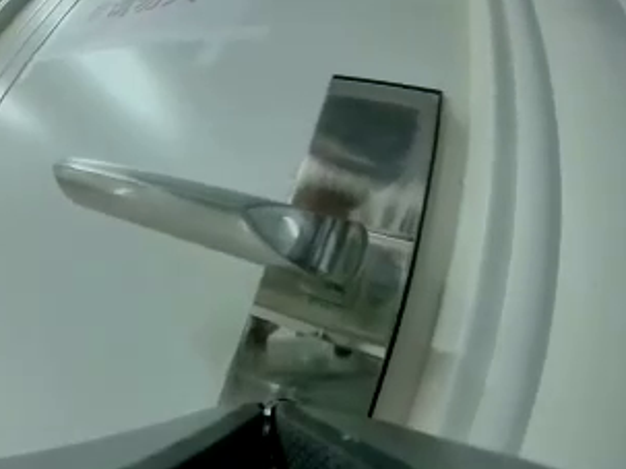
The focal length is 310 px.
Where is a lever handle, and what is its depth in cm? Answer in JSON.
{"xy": [255, 228], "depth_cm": 10.0}
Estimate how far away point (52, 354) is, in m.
0.18
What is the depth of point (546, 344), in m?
0.09
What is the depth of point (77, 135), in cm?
24.0
